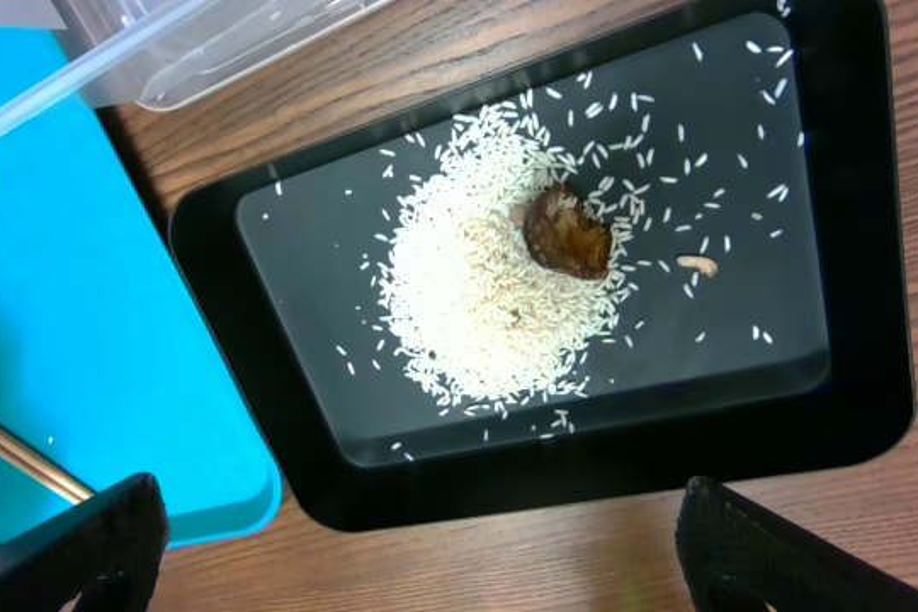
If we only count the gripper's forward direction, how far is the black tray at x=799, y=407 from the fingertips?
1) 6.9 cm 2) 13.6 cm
2) 13.6 cm
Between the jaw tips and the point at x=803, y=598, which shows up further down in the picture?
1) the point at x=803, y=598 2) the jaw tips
1) the point at x=803, y=598
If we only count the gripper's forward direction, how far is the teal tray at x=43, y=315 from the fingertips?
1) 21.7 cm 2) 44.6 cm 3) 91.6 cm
1) 21.7 cm
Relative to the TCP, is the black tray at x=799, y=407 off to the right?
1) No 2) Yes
2) Yes
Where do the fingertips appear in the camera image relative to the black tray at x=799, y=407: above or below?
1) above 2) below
2) below
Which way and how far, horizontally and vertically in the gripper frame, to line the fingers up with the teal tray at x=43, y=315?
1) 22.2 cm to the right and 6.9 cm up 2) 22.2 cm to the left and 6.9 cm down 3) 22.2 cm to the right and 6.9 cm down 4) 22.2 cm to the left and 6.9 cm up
2) 22.2 cm to the left and 6.9 cm down
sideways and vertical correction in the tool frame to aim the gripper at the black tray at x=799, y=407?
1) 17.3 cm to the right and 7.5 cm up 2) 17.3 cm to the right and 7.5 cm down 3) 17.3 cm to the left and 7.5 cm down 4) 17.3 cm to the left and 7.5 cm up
2) 17.3 cm to the right and 7.5 cm down
